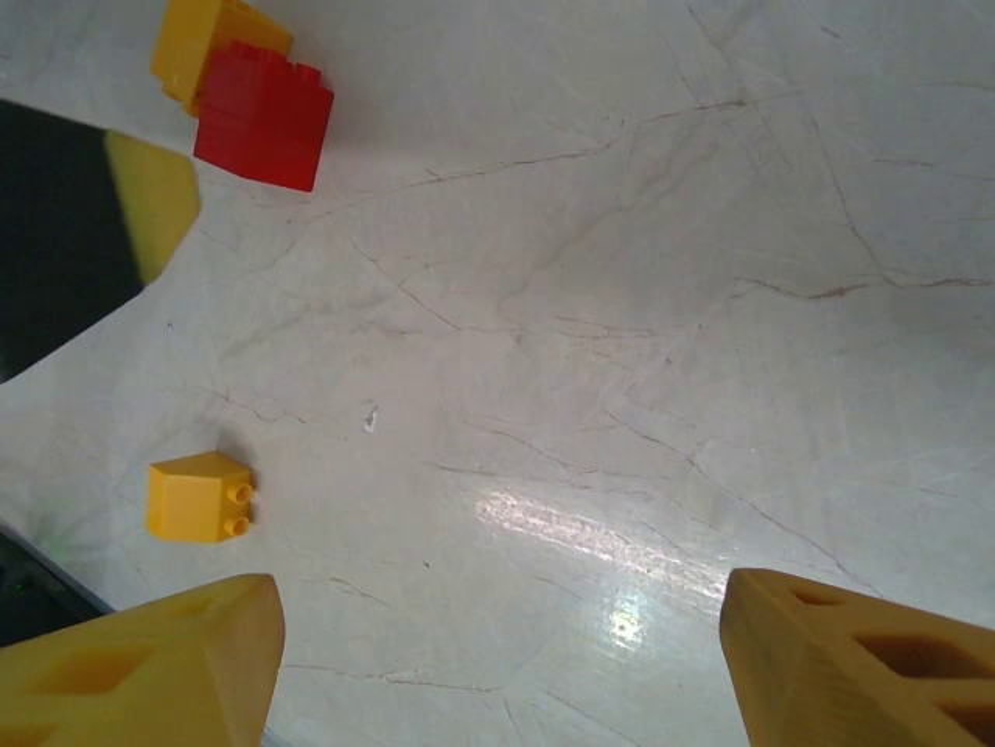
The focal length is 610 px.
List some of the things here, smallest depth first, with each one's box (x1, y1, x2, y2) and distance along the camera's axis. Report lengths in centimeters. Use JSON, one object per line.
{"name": "red toy block", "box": [194, 42, 334, 191], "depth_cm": 21.0}
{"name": "yellow toy block", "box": [151, 0, 292, 117], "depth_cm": 22.1}
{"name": "yellow toy block", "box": [148, 451, 253, 543], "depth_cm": 26.2}

